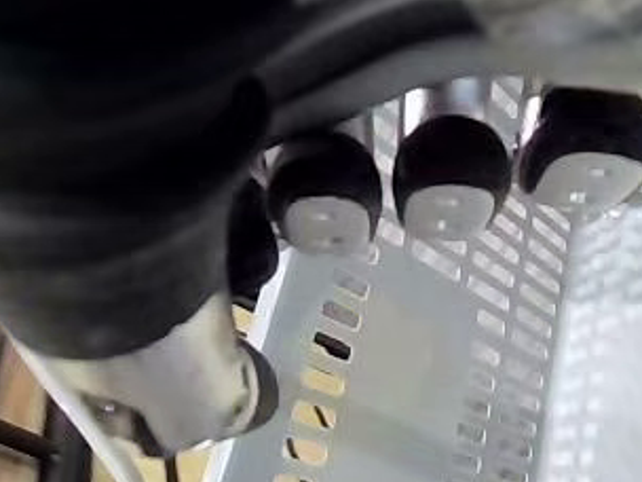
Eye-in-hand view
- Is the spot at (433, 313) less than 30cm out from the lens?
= Yes.
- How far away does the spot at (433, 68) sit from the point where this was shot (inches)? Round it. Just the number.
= 3
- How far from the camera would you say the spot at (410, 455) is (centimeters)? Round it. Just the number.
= 23
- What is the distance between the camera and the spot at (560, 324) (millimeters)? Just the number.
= 314
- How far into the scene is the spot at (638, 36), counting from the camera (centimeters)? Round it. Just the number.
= 7
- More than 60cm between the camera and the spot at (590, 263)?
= No.
